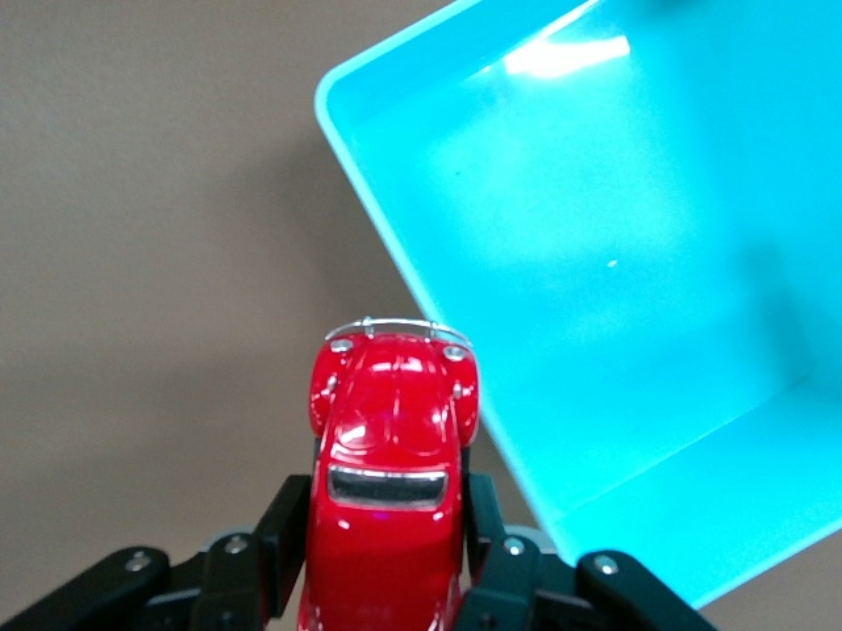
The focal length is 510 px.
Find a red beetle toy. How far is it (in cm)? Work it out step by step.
Location: (391, 460)
Edges: (313, 473), (465, 481)
Size in pixels = √((465 − 313)² + (481 − 473)²) = 152 px
True size ≈ 3.8 cm
Depth = focal length × true size / size in pixels = 510 × 3.8 / 152 = 12.8 cm
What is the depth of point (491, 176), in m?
0.31
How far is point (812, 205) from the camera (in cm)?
29.4
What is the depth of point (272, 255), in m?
0.30
